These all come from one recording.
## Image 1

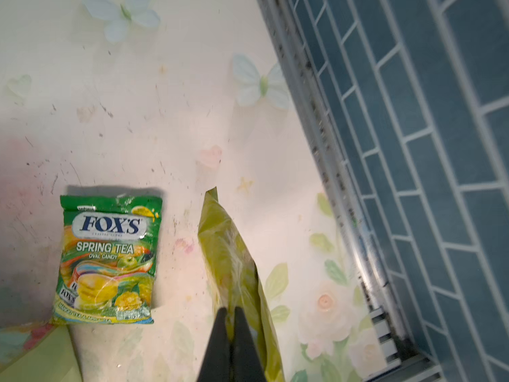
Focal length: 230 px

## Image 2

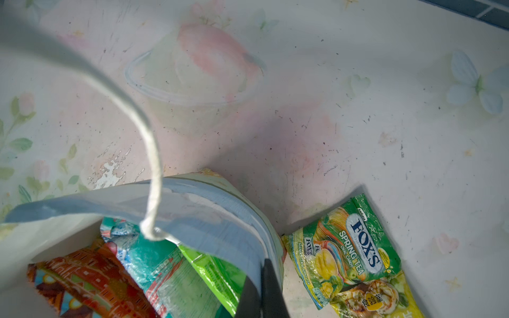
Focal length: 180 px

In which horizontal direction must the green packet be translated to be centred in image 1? right
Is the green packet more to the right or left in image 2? right
